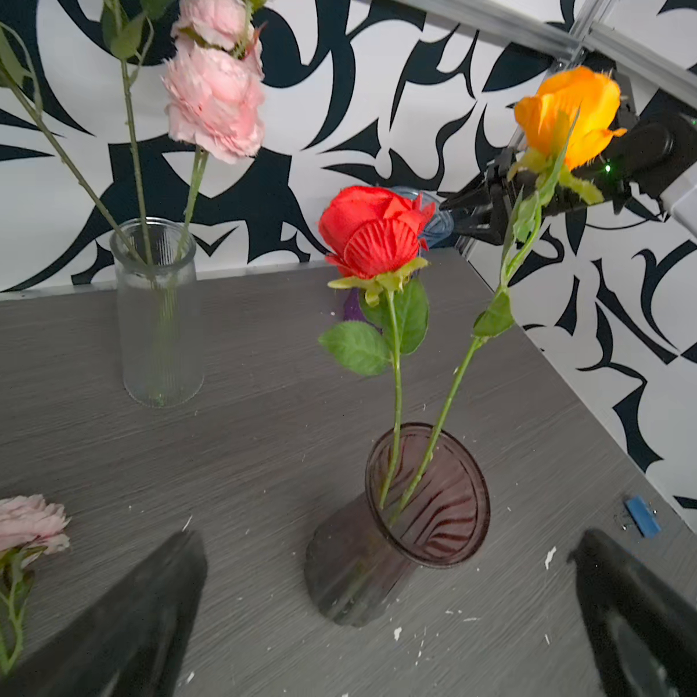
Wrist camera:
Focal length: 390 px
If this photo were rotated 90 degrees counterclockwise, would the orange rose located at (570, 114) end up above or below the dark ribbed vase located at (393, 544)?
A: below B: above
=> B
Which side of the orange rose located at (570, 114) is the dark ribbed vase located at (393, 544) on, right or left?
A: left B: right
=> A
